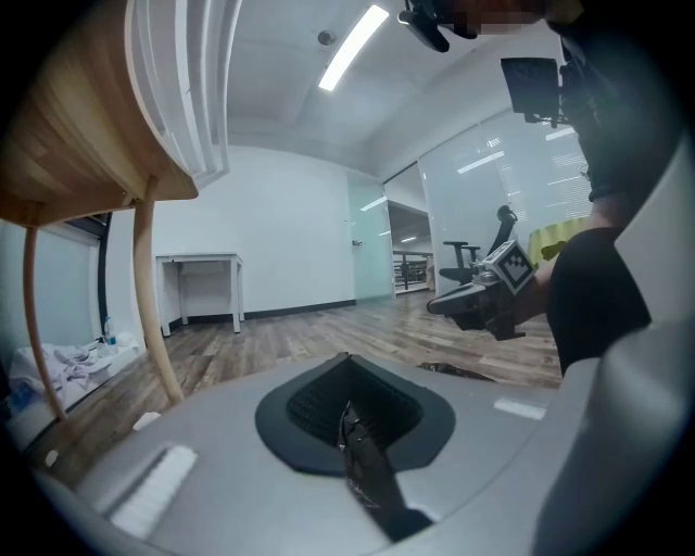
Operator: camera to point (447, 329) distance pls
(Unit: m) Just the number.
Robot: 1.2
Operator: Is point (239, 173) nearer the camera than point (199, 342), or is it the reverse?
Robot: point (199, 342)
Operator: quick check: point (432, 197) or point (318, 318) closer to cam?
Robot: point (318, 318)
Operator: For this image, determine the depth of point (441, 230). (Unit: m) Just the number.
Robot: 2.2
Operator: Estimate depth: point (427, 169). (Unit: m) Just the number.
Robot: 2.2
